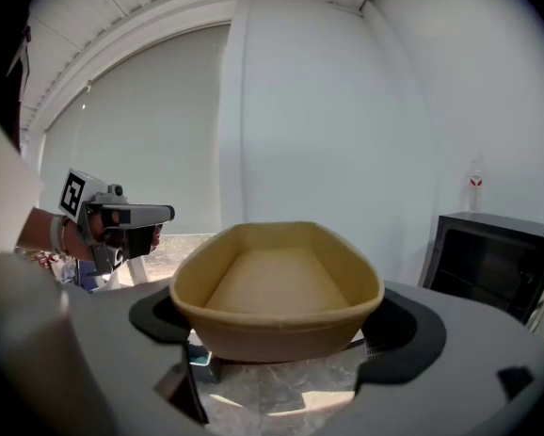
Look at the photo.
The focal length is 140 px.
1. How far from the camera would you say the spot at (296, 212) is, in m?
0.595 meters from the camera.
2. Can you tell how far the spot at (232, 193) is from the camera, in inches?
Approximately 22.1 inches.
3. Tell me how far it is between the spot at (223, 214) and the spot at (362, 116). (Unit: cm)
About 81.2 centimeters apart.
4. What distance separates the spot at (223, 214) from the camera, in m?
0.569 meters or so.
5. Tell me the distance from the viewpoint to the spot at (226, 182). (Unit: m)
Roughly 0.553 meters.
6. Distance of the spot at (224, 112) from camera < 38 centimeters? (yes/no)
no
